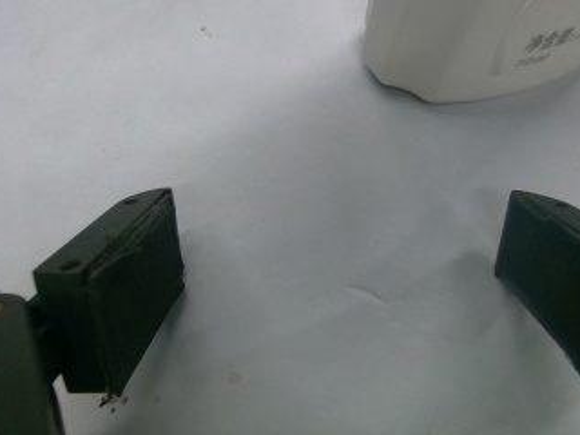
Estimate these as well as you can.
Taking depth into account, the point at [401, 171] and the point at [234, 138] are 2.0 inches apart.
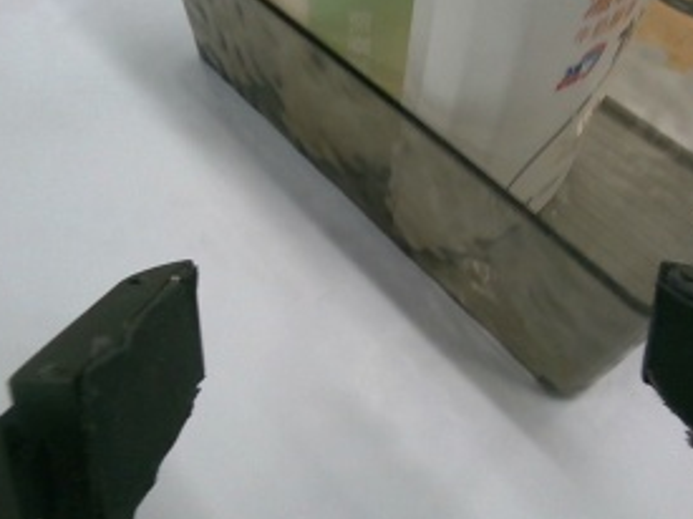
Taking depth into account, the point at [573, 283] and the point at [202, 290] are 5.7 inches apart.
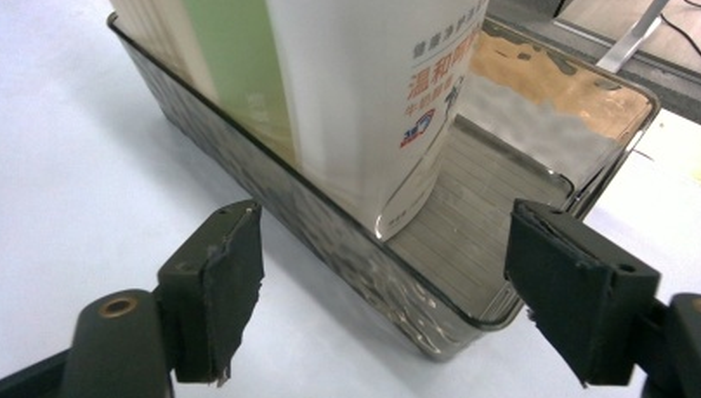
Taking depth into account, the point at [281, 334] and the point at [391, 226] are 3.2 inches apart.
